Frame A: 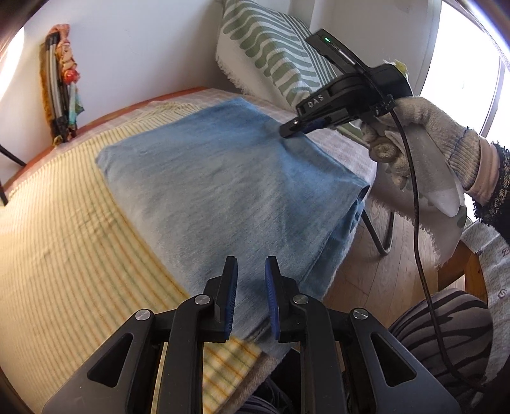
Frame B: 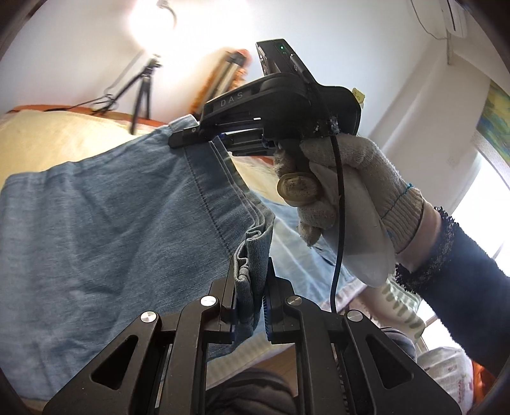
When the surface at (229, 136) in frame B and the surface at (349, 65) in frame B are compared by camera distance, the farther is the surface at (349, 65) in frame B.
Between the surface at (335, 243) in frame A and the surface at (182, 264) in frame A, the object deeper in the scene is the surface at (335, 243) in frame A.
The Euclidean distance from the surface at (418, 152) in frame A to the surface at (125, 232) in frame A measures 285 millimeters.
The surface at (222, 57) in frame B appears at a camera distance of 471 millimeters.
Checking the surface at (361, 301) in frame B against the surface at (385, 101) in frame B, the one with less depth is the surface at (361, 301) in frame B.
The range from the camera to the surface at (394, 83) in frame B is 828 millimeters.
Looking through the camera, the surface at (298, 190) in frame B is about 143 millimeters away.
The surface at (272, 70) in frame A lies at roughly 470 millimeters from the camera.
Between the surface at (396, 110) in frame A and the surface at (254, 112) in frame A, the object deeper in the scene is the surface at (254, 112) in frame A.
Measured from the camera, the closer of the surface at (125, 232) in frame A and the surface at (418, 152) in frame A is the surface at (418, 152) in frame A.
